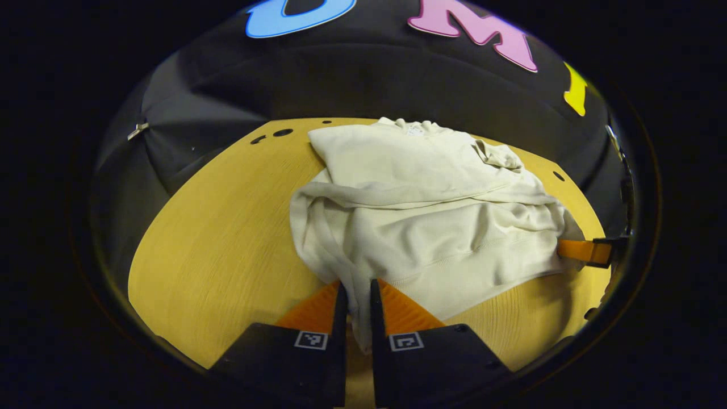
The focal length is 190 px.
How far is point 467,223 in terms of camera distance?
0.164 metres

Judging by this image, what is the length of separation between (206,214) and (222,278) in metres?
0.131

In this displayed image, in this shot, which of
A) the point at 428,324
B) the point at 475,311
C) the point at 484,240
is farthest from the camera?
the point at 484,240

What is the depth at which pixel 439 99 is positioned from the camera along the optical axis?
13.70 inches

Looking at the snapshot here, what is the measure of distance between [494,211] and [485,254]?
0.060 m

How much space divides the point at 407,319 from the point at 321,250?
103mm

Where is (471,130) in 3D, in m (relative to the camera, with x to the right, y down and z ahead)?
(0.300, -0.249, 0.398)

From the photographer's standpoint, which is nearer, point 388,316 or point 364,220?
point 388,316

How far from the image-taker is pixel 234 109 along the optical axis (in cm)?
40.5

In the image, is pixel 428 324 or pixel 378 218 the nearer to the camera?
pixel 428 324

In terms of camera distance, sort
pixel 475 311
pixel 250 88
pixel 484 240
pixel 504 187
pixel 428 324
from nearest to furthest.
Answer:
pixel 428 324 < pixel 475 311 < pixel 484 240 < pixel 504 187 < pixel 250 88

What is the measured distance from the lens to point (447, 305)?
0.372 ft

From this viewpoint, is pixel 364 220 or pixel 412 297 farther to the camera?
pixel 364 220

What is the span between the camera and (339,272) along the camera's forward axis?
138mm

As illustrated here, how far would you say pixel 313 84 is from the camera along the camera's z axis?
35.2 centimetres

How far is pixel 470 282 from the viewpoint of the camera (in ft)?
0.411

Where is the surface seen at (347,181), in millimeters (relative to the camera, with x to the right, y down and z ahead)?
(-20, -39, 222)

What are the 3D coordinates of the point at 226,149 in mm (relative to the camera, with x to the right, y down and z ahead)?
(-368, -181, 362)

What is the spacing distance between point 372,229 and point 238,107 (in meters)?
0.625

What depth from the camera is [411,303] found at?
0.098 m

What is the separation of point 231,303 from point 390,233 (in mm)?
175

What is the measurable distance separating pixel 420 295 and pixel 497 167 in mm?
297

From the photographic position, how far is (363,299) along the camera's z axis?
11.9cm
